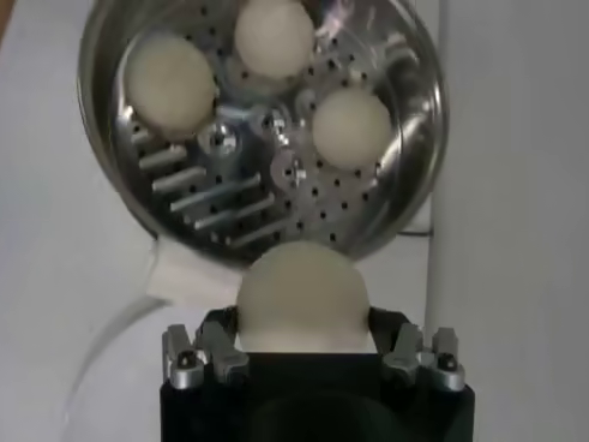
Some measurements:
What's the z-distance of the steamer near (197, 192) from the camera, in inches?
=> Its depth is about 13.7 in.
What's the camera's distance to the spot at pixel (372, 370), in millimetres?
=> 157 mm, roughly.
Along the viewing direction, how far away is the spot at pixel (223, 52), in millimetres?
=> The spot at pixel (223, 52) sits about 377 mm away.
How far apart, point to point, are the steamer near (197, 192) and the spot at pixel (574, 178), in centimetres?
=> roughly 35.2 cm
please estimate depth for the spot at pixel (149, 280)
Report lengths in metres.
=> I'd estimate 0.283 m.
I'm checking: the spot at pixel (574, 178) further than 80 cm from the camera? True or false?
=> False
